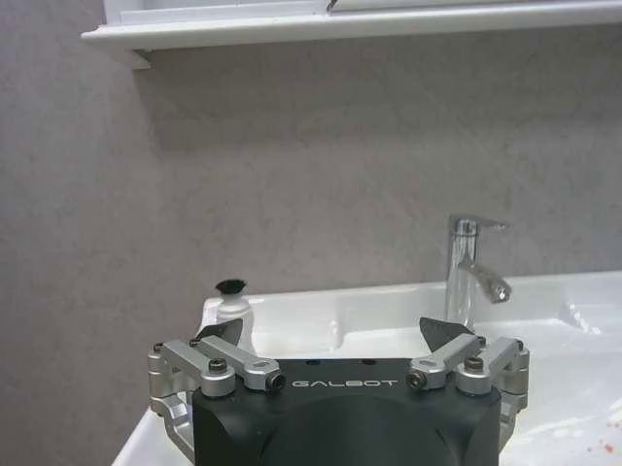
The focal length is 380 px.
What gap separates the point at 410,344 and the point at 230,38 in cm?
48.8

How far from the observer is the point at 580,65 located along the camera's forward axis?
575 mm

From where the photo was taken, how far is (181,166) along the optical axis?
591mm

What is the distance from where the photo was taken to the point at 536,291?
0.617 metres

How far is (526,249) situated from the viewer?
0.628 metres

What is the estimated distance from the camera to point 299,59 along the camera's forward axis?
56.6 centimetres

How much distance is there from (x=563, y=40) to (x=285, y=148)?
45.0cm

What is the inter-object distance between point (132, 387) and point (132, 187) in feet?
1.147

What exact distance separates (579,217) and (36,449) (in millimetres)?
1027

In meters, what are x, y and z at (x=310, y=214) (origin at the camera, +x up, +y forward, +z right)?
(0.037, 0.608, -0.004)

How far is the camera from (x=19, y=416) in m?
0.665

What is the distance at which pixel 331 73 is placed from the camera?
0.570 m

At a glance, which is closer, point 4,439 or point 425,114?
point 425,114

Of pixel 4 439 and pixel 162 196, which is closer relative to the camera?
pixel 162 196

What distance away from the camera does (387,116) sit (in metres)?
0.583

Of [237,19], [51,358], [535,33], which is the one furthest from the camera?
[51,358]

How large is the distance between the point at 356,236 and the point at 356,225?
0.018m

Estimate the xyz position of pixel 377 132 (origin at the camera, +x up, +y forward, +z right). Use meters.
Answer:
(0.162, 0.587, 0.099)

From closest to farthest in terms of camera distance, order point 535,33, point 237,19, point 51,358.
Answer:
point 237,19, point 535,33, point 51,358

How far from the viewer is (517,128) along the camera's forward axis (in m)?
0.591

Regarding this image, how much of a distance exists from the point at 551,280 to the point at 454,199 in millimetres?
211

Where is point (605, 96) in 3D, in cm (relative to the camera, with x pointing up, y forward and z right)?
(21.8, 58.5, 45.4)
